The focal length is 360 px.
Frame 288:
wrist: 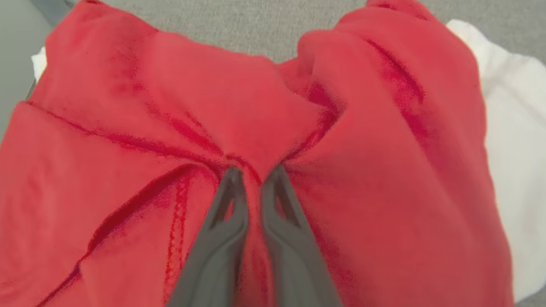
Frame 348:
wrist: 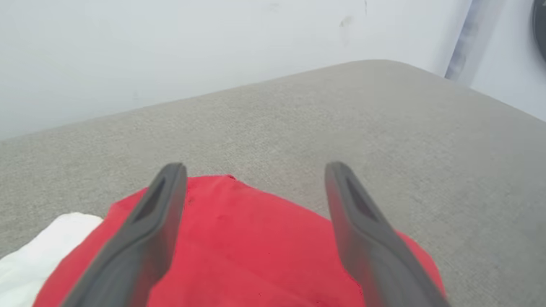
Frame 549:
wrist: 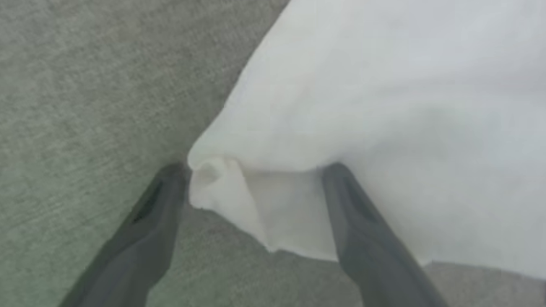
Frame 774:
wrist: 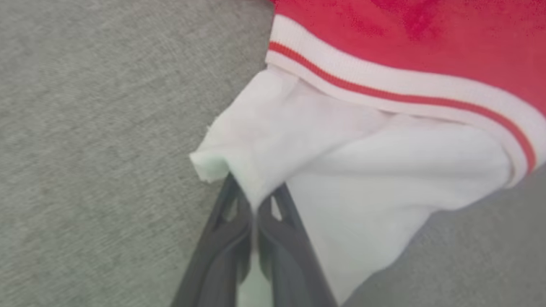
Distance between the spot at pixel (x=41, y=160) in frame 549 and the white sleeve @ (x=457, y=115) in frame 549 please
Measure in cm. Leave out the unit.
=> 11.3
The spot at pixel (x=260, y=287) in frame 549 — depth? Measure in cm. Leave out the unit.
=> 9.9
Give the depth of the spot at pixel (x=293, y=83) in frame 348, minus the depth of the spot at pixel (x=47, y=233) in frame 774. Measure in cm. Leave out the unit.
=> 40.6
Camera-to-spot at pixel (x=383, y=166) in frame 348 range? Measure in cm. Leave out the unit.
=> 35.2
